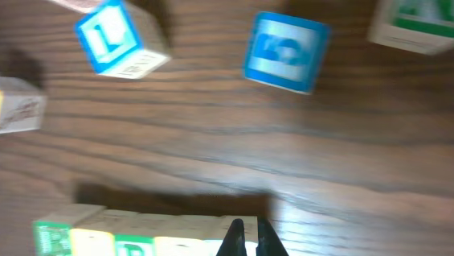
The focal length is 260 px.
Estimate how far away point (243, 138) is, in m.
0.158
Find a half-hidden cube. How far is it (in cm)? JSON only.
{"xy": [119, 32], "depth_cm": 13.4}
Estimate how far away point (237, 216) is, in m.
0.166
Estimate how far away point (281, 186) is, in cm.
15.7
